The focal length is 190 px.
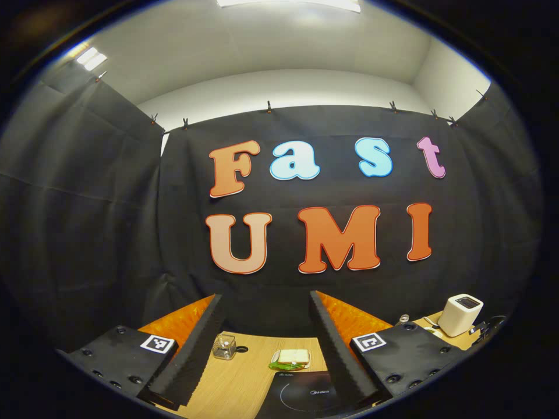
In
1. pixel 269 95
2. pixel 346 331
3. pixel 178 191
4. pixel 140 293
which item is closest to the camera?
pixel 346 331

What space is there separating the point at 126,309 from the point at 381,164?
1180 millimetres

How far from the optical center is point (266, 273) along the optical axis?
63.1 cm

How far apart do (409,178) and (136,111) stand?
4.191ft

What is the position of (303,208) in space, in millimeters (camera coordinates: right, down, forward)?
(83, -3, 641)

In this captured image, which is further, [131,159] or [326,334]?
[131,159]

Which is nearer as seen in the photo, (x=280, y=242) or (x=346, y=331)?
(x=346, y=331)

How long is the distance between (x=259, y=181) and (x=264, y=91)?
4.000 ft

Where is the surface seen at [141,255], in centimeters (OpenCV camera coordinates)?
(-55.6, 21.4, 57.6)

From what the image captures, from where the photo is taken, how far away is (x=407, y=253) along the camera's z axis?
22.16 inches

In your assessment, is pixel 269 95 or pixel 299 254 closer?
pixel 299 254

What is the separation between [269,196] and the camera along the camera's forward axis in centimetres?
66.7

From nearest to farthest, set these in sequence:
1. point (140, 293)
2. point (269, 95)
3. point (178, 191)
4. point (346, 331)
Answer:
point (346, 331)
point (140, 293)
point (178, 191)
point (269, 95)

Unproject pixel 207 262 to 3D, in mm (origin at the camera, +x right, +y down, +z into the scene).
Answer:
(-289, 248, 679)

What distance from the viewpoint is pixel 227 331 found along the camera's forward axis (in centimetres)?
62.9

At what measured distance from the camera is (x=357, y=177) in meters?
0.630

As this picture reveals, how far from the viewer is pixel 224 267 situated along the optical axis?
0.657 metres

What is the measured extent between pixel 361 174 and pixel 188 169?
73.3cm

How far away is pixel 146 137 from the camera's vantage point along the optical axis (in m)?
0.661

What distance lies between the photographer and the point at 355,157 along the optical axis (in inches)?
25.30

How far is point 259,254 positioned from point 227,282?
19.4 centimetres

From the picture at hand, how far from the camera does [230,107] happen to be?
1291 mm

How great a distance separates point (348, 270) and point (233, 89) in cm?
180.9
